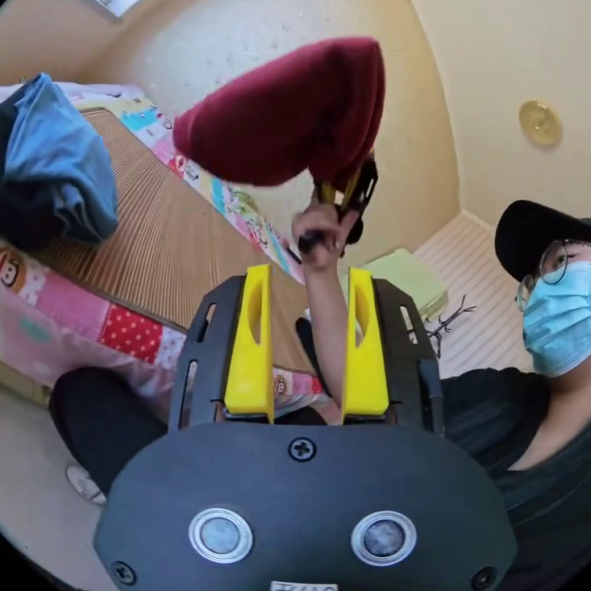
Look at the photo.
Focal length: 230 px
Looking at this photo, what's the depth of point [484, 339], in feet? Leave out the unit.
7.8
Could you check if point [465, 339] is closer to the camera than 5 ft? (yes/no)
No
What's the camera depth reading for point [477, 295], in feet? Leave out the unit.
8.5
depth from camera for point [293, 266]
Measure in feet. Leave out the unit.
6.6
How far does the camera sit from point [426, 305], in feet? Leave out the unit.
8.6
